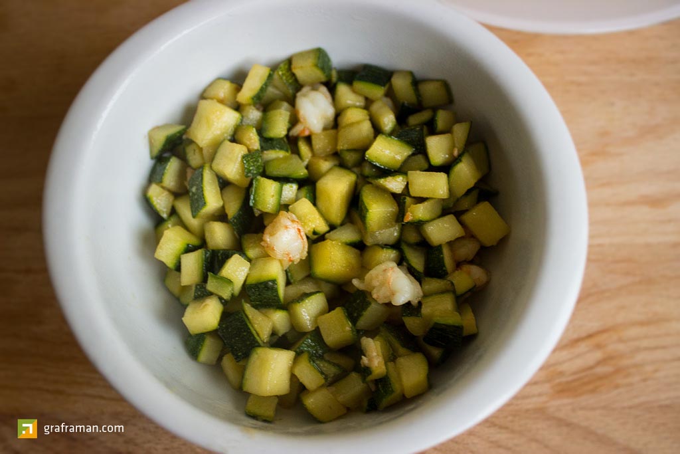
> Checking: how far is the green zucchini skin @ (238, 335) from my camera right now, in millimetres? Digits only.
248
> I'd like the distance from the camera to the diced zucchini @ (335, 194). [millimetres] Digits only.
258
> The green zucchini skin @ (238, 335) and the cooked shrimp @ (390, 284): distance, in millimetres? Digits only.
49
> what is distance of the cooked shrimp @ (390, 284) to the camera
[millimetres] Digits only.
241
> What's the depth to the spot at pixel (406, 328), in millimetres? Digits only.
254
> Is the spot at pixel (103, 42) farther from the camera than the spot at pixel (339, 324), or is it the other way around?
spot at pixel (103, 42)
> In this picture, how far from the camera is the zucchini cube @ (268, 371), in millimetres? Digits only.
240
